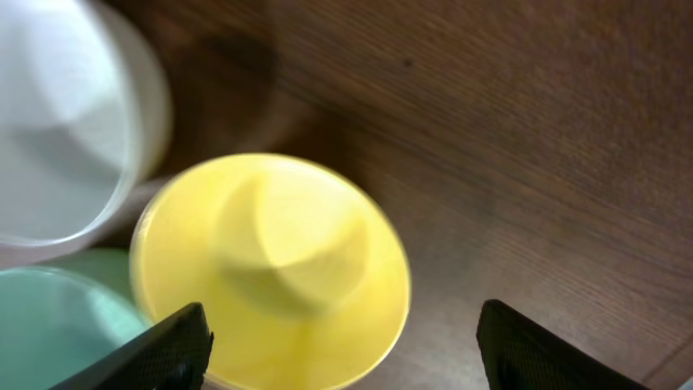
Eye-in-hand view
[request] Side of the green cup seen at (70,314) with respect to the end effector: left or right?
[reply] Left.
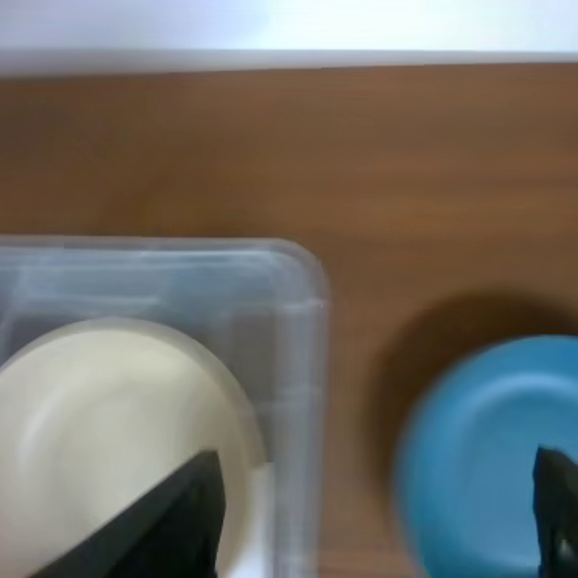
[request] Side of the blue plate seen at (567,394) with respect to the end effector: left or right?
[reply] Right.
